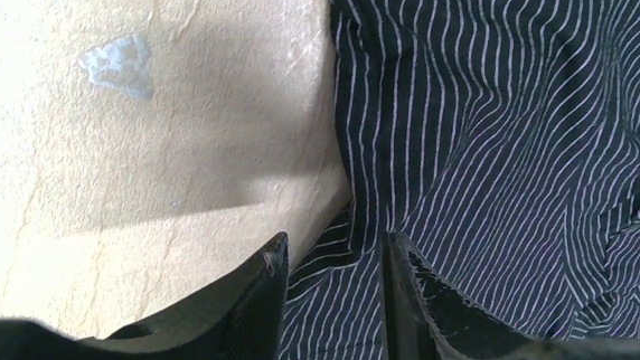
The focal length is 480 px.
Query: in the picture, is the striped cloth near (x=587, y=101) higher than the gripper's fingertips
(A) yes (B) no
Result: (A)
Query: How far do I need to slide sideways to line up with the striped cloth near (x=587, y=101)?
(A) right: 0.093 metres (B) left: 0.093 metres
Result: (A)
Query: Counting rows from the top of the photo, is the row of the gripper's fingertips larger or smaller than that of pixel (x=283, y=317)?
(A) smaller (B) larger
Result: (A)
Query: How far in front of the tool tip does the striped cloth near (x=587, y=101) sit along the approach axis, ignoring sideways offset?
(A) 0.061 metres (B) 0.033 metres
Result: (A)
